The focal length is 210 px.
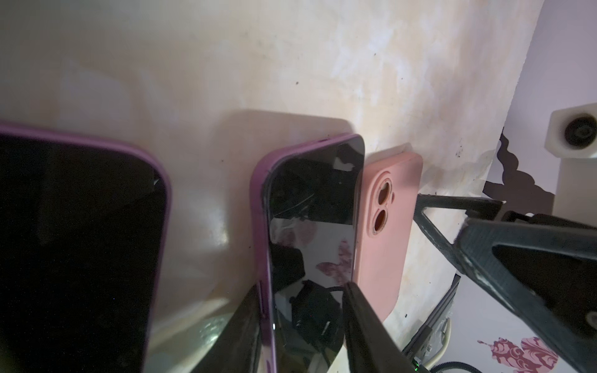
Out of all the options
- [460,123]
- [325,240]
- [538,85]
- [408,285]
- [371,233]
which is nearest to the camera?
[325,240]

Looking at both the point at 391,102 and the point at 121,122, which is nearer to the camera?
the point at 121,122

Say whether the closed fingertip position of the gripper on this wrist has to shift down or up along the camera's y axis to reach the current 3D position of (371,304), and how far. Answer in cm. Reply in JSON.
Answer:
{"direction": "down", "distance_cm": 4.1}

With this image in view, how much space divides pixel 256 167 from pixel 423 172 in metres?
0.172

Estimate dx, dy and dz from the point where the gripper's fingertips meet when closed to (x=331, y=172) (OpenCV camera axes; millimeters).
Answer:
(14, -53, 0)

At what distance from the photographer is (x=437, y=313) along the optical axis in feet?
1.431

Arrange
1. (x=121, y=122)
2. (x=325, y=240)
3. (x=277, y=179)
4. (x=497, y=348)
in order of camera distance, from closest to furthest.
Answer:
(x=121, y=122) < (x=277, y=179) < (x=325, y=240) < (x=497, y=348)

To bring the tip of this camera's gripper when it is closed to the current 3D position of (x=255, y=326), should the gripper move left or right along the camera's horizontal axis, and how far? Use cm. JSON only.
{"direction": "left", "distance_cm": 1.7}

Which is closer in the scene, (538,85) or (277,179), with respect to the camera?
(277,179)

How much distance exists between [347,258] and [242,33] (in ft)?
0.360

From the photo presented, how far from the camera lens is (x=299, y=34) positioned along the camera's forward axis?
0.078 m

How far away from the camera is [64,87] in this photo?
1.78 inches

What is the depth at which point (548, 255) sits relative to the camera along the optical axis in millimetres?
107

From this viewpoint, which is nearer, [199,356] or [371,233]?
[199,356]

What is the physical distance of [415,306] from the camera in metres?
0.309

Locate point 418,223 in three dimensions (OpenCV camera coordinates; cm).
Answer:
(10.4, 3.8, 18.5)

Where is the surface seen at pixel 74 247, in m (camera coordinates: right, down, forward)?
(-0.050, 0.014, 0.046)

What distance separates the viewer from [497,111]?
1.105 feet

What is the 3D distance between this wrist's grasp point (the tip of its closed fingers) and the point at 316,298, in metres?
0.012

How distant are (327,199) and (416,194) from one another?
0.109 metres

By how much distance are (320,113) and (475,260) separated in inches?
4.26

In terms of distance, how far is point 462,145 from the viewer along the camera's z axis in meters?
0.256

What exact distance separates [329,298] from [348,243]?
0.029 m

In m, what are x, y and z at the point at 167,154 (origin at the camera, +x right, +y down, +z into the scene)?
(-0.039, -0.006, 0.061)

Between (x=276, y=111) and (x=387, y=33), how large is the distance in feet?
0.259

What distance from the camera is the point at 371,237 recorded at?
0.132 meters

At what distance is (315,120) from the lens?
0.306ft
